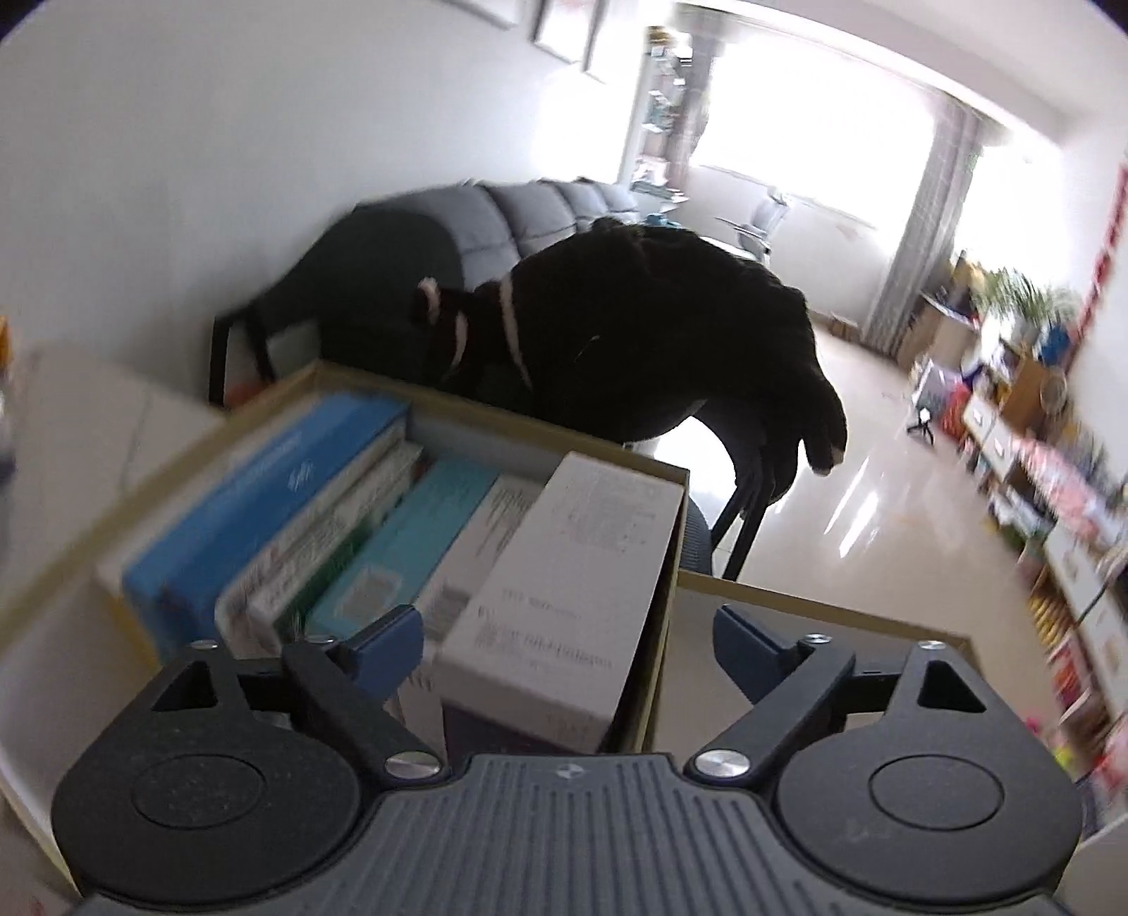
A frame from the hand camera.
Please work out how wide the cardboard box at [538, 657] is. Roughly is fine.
6 centimetres wide.
